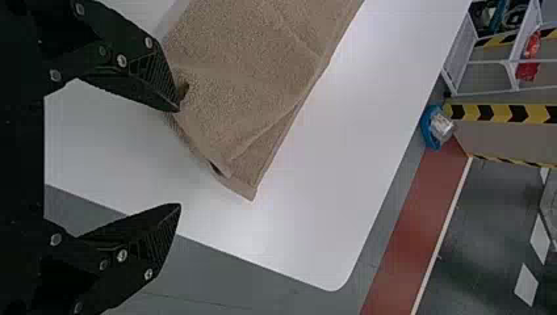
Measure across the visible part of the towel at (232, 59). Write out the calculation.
Real span ≈ 16.3 cm
Opposite edges: (175, 27), (304, 99)
Apparent span = √((304 - 175)² + (99 - 27)²) = 148 px
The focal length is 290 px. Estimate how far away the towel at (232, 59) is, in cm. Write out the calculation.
Distance = focal length · real span / apparent span = 290 · 16.3 / 148 = 31.9 cm
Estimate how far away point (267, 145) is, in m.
0.336
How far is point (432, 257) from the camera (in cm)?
266.5
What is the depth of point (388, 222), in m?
2.062
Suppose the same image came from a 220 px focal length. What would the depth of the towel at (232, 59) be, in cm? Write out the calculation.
Distance = focal length · real span / apparent span = 220 · 16.3 / 148 = 24.2 cm
